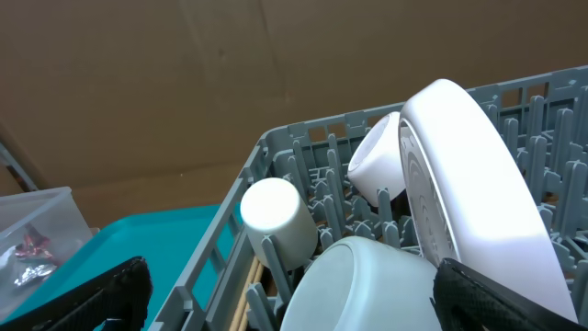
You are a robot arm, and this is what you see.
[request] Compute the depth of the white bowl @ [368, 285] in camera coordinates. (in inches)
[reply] 6.2
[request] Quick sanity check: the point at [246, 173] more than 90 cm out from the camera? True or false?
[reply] false
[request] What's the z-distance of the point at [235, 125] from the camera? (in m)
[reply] 0.645
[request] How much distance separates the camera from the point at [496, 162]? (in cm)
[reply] 12.4
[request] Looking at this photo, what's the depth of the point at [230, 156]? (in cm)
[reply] 68.6
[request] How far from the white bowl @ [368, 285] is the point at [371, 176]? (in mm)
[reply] 173
